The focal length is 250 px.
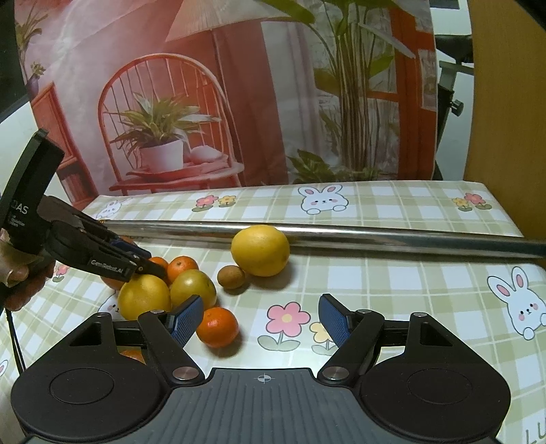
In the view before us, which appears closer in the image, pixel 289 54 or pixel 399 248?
pixel 399 248

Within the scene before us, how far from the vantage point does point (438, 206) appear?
308mm

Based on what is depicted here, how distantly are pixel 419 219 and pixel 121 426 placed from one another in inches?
14.22

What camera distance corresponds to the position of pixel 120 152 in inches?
25.28

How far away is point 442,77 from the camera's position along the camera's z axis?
1.711 feet

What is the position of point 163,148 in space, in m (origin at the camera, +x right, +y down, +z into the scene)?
(-0.266, -0.243, 0.624)

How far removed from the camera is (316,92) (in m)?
0.481

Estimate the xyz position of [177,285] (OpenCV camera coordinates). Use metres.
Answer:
(-0.081, 0.044, 0.234)

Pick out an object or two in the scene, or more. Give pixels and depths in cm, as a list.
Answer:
- backdrop (204, 102): 53.0 cm

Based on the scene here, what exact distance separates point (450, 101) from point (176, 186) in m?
0.897

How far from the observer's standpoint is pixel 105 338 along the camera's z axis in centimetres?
6.5

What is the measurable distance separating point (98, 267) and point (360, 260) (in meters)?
0.257

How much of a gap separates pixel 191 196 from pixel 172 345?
0.424m

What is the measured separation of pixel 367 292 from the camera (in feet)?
0.759

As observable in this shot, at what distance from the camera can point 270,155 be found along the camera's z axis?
0.606 meters

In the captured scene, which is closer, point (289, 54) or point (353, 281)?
point (353, 281)

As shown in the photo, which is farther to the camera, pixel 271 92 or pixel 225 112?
pixel 225 112

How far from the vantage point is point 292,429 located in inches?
1.49
